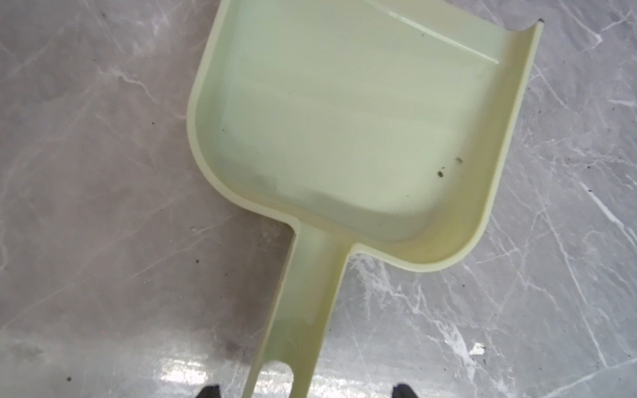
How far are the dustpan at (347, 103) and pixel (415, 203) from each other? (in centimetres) 5.2 centimeters
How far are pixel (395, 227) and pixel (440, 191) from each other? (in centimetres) 2.7 centimeters
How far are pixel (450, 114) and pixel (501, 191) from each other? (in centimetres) 4.2 centimeters
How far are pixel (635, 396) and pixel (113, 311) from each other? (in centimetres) 25.3 centimeters
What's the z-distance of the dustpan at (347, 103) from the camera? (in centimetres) 14.9 centimeters
